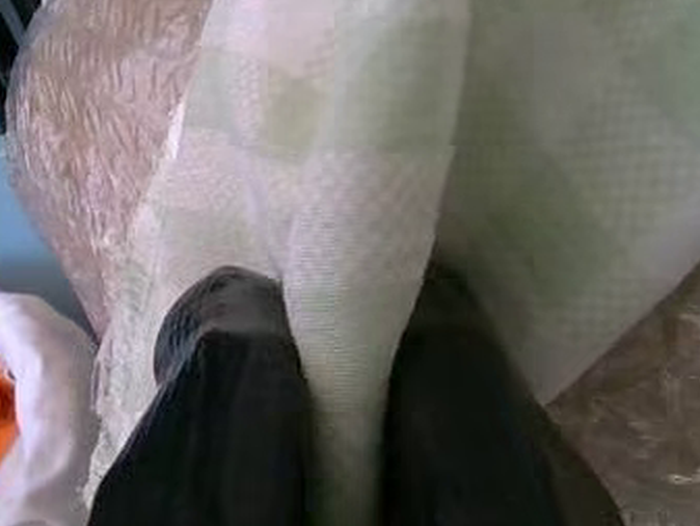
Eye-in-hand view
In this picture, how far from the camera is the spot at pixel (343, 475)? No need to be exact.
70mm.

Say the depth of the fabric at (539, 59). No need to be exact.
77mm.

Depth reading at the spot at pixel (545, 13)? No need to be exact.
75mm.

